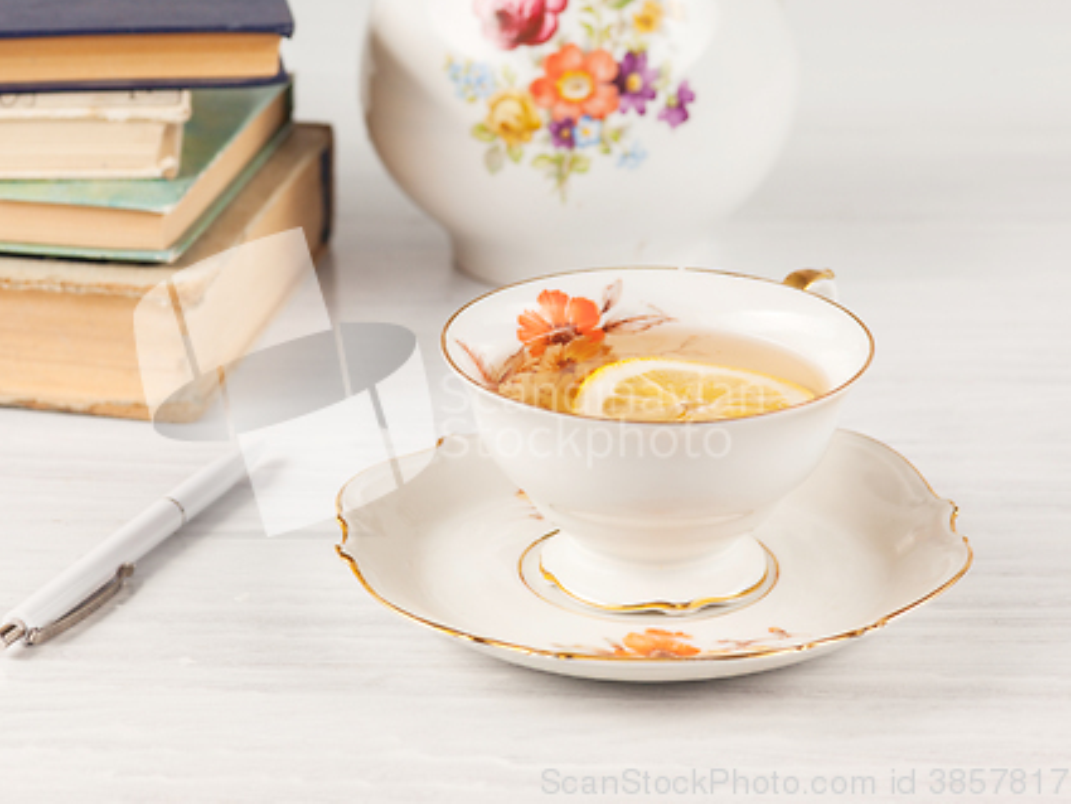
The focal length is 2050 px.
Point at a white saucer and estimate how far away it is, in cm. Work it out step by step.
Position in the image: (532, 623)
Endpoints: (336, 548), (966, 568)
Size in the image = √((966 - 336)² + (568 - 548)²) = 630 px
True size ≈ 14.2 cm
Distance = focal length · true size / size in the image = 2050 · 14.2 / 630 = 46.2 cm
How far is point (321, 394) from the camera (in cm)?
59.8
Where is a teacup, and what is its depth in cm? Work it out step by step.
Position in the image: (658, 470)
Endpoints: (482, 429), (830, 429)
Size in the image = 830 - 482 = 348 px
True size ≈ 7.6 cm
Distance = focal length · true size / size in the image = 2050 · 7.6 / 348 = 44.8 cm
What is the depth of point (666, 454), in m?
0.425
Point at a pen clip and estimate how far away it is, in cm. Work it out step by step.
Position in the image: (79, 608)
Endpoints: (28, 646), (132, 570)
Size in the image = √((132 - 28)² + (646 - 570)²) = 129 px
True size ≈ 2.9 cm
Distance = focal length · true size / size in the image = 2050 · 2.9 / 129 = 46.1 cm
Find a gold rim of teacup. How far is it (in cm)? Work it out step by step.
Position in the image: (790, 281)
Endpoints: (442, 351), (865, 331)
Size in the image = √((865 - 442)² + (351 - 331)²) = 423 px
True size ≈ 10.0 cm
Distance = focal length · true size / size in the image = 2050 · 10.0 / 423 = 48.5 cm
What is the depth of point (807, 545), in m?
0.472
